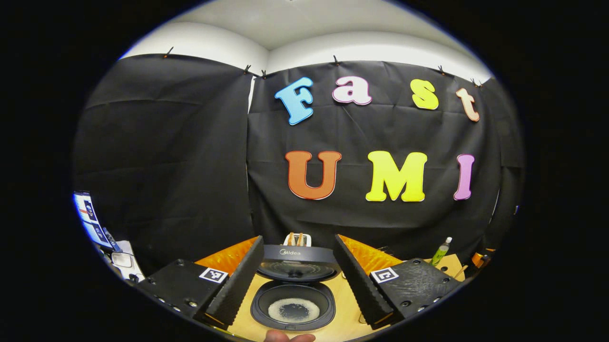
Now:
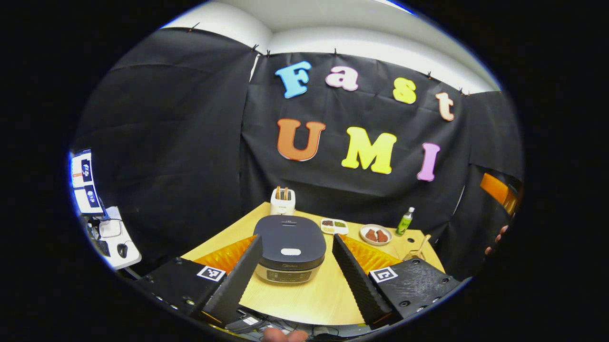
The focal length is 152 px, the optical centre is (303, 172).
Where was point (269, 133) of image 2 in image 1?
[278, 170]
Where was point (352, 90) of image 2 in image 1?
[365, 104]
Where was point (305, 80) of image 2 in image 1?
[309, 99]
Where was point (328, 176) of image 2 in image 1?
[350, 214]
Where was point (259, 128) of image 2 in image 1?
[266, 165]
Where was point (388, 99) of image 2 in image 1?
[409, 109]
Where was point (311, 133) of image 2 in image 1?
[325, 165]
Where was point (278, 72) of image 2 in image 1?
[277, 94]
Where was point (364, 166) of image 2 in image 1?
[393, 197]
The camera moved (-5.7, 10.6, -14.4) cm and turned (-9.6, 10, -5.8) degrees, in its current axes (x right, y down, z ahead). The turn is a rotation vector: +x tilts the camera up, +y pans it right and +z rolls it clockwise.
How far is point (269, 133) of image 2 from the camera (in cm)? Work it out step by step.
Same point in image 1: (278, 170)
Lens distortion: too large to triangulate
Depth by eye ≈ 95.5 cm
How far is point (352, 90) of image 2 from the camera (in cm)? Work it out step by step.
Same point in image 1: (365, 104)
Lens distortion: too large to triangulate
Depth by eye ≈ 81.1 cm
